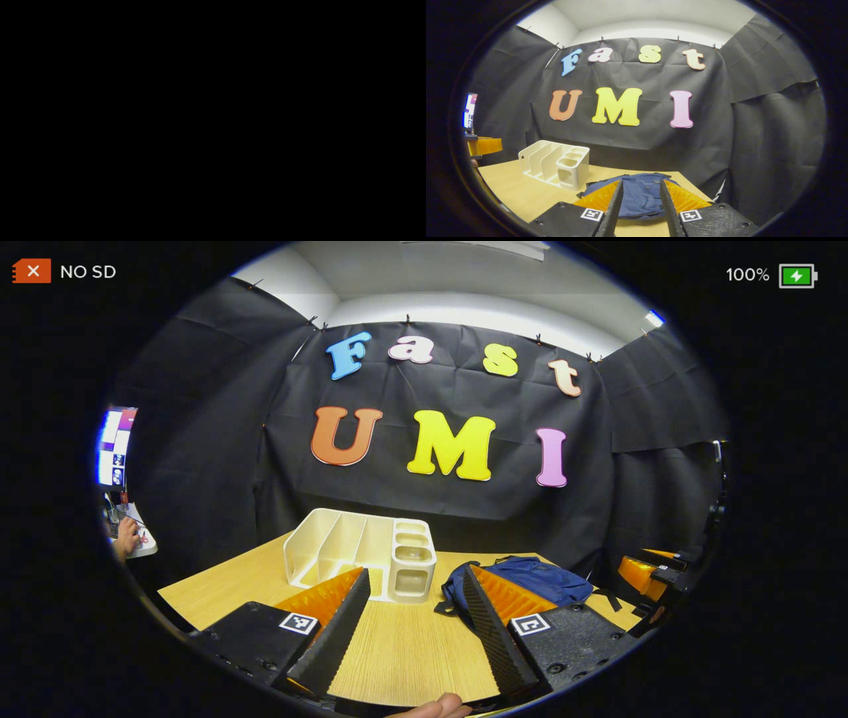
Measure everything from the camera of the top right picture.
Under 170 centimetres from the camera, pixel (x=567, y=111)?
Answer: yes
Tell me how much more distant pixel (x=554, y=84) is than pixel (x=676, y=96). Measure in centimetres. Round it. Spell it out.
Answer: nineteen centimetres
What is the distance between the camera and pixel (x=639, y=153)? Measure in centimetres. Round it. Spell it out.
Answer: seventy-eight centimetres
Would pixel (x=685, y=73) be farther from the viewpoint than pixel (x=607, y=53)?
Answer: no
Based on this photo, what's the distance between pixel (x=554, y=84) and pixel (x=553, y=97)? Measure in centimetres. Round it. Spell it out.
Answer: sixteen centimetres
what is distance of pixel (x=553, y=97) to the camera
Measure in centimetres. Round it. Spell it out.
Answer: ninety-six centimetres
